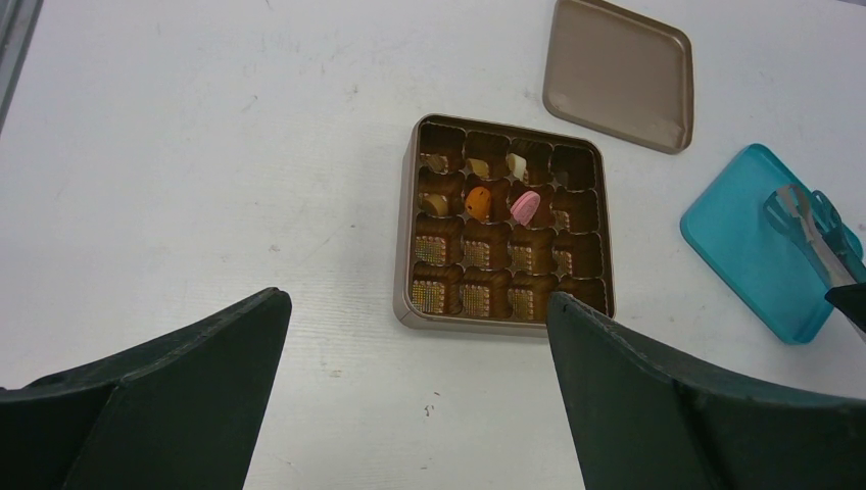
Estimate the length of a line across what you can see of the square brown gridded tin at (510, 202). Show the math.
Physical size ≈ 19.0 cm
Opposite edges: (501, 333), (516, 127)
Size in pixels = √((516 - 501)² + (333 - 127)²) = 207 px
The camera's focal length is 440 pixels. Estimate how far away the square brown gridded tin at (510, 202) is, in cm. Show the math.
Depth = focal length × physical size / size in pixels = 440 × 19.0 / 207 = 40.4 cm
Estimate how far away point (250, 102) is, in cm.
41.8
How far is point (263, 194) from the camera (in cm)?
39.6
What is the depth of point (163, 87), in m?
0.404
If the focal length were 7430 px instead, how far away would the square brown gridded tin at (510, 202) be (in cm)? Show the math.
Depth = focal length × physical size / size in pixels = 7430 × 19.0 / 207 = 682.0 cm
